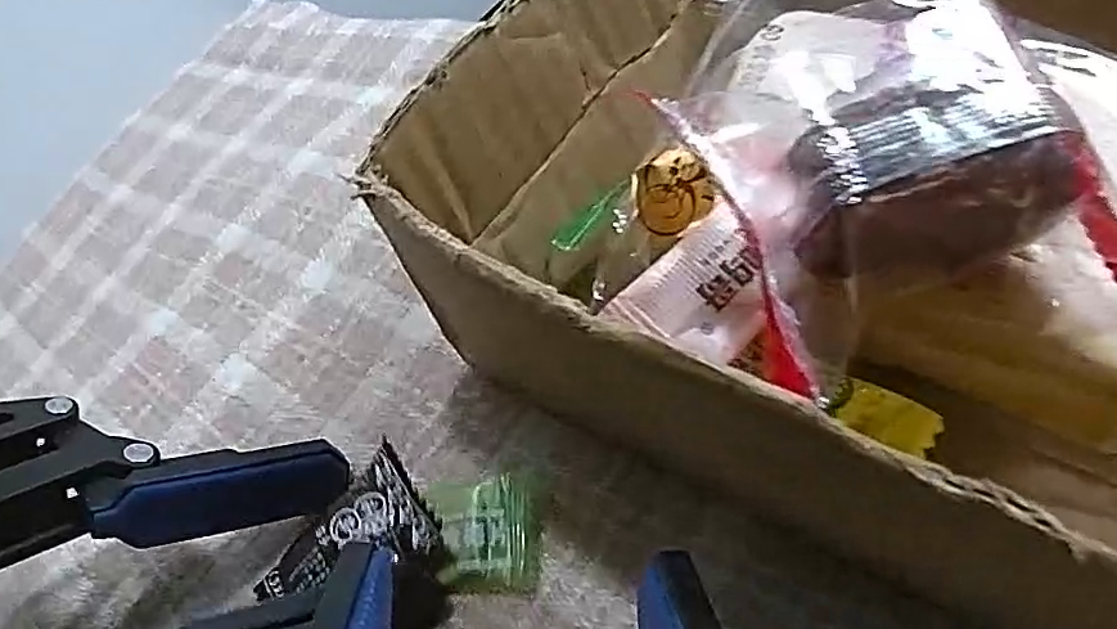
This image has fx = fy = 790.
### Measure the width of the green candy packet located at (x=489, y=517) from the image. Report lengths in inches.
0.8 inches

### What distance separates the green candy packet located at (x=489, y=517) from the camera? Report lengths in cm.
16.0 centimeters

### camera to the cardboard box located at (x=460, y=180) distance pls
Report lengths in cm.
16.8 centimeters

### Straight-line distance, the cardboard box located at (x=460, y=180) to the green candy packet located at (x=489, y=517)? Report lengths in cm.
7.2 centimeters

